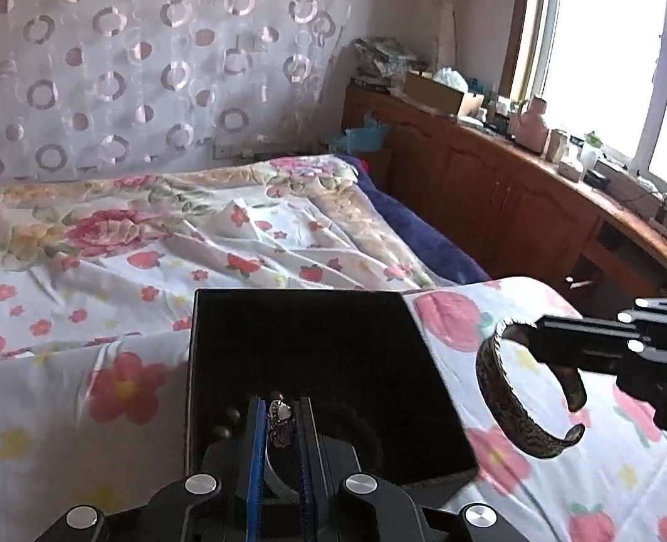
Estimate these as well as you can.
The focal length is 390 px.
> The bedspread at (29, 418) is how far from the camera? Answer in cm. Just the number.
16.6
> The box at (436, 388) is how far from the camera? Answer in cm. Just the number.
18.8
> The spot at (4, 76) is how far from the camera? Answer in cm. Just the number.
106.4
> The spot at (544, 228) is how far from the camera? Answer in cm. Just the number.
125.7
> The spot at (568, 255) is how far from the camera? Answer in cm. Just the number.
118.5
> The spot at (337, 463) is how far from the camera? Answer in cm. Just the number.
8.5
